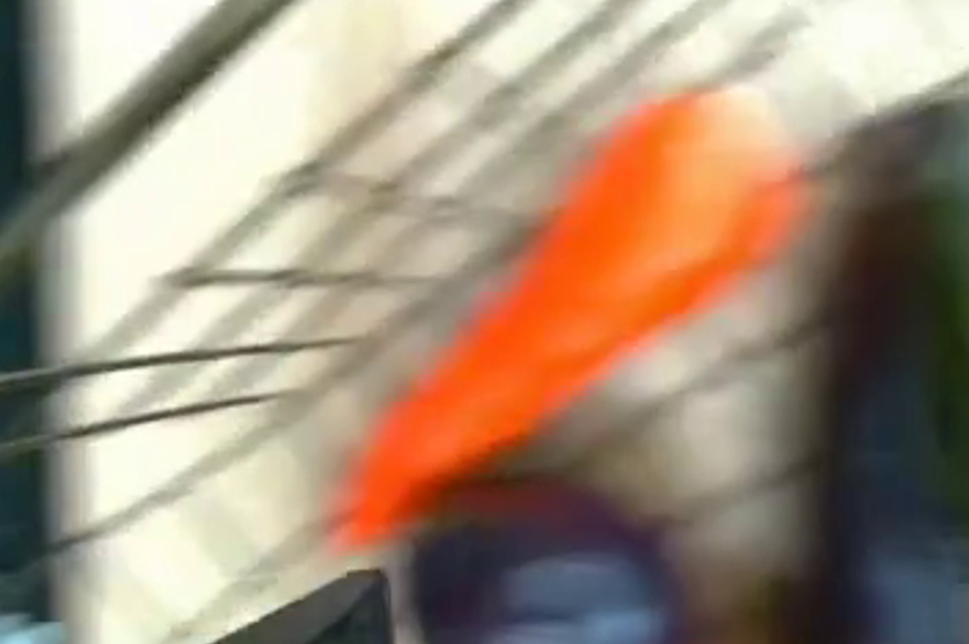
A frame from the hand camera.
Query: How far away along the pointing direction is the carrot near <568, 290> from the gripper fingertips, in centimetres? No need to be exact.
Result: 9
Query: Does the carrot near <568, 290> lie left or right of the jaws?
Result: left
